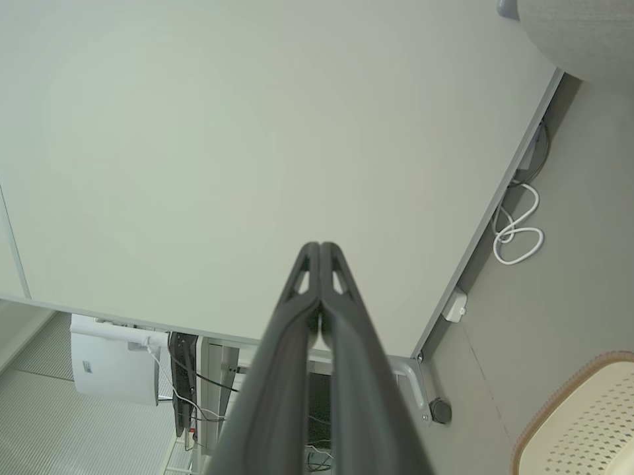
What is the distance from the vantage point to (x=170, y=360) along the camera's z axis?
1240 millimetres

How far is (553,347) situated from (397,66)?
61.0cm

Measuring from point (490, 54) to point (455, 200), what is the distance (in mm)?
301

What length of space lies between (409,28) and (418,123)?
172mm

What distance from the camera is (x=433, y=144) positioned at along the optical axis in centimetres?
68.0

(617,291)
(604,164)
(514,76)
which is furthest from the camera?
(514,76)

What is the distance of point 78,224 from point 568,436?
3.436 feet

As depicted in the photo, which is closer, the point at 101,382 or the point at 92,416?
the point at 101,382

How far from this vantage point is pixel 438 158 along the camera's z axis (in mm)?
695

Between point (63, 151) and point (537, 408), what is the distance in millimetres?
1107

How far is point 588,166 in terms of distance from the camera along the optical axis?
585 mm

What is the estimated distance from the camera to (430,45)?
584mm

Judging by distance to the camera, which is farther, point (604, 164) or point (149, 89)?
point (149, 89)

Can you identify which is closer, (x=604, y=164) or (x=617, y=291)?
(x=617, y=291)

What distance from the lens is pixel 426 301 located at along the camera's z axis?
90.6 cm

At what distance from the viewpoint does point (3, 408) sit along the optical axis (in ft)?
7.53

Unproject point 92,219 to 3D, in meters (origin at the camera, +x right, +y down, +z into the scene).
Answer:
(-0.544, -0.044, 0.782)

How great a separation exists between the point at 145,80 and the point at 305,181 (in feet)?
1.21

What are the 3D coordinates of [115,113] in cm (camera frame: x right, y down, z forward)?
(-41.0, -25.2, 65.3)

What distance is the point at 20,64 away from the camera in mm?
602

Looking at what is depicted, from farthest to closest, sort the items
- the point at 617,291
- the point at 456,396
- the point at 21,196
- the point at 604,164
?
the point at 456,396, the point at 21,196, the point at 604,164, the point at 617,291

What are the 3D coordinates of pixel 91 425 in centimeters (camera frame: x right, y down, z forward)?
(-171.1, 143.0, 240.9)

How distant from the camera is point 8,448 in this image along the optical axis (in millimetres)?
2177
